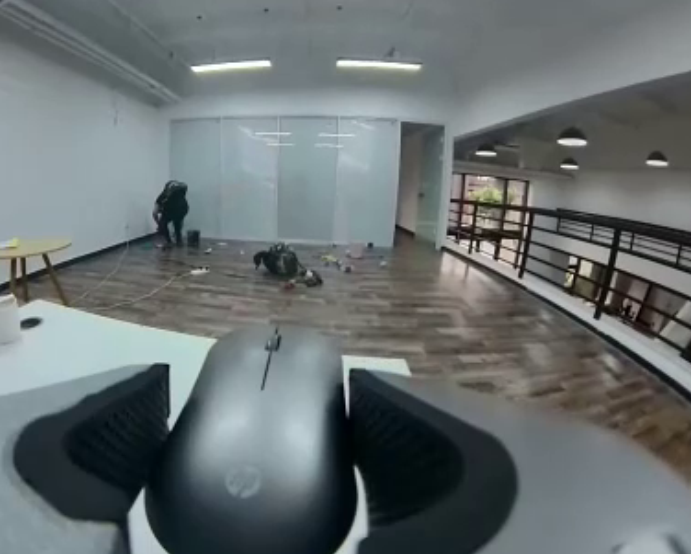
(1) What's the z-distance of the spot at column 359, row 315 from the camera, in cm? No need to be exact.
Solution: About 231 cm.
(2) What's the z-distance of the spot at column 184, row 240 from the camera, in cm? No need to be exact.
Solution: About 397 cm.
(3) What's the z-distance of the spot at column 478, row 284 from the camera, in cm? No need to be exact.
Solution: About 328 cm.
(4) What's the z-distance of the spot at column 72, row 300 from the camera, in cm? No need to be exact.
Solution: About 162 cm.
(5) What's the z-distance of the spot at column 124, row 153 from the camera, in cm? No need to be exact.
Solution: About 281 cm.
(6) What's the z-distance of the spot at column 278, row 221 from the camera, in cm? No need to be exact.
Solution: About 446 cm.
